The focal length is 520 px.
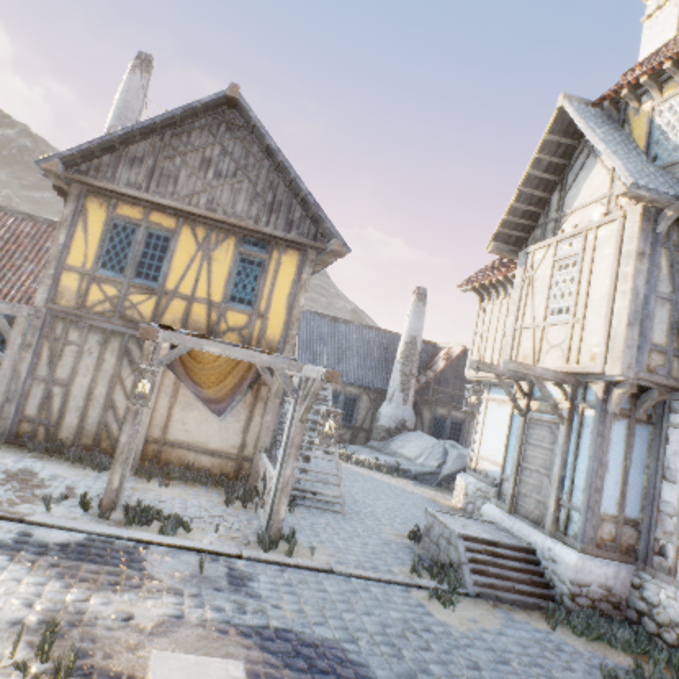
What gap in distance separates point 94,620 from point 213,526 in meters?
3.86

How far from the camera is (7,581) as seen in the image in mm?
5601

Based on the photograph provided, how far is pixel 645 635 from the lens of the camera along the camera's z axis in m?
8.82

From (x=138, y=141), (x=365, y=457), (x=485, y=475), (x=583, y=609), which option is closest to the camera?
(x=583, y=609)

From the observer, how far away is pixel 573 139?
1191 cm

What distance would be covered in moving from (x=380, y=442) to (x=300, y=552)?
1505cm

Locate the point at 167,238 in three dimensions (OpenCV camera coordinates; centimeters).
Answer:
(-409, -242, 1193)

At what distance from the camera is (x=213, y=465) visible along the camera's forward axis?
12196mm

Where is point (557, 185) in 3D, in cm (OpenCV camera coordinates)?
(512, -371, 1252)

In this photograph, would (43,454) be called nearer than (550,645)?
No

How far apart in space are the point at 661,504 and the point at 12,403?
1252 cm

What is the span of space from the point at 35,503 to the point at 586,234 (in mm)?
10982

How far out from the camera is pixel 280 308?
1265cm

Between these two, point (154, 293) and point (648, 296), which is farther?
point (154, 293)

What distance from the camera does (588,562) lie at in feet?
30.2

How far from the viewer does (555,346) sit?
10976 mm

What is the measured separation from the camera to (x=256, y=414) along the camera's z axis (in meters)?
12.5

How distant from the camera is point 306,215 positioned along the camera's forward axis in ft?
41.3

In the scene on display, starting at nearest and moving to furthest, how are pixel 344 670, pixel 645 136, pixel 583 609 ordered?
pixel 344 670
pixel 583 609
pixel 645 136

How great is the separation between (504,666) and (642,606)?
3.55 m

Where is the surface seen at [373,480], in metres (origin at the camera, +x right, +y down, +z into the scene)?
(1.06, 4.61, 18.15)

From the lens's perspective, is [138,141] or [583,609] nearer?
[583,609]

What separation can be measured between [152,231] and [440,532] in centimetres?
891
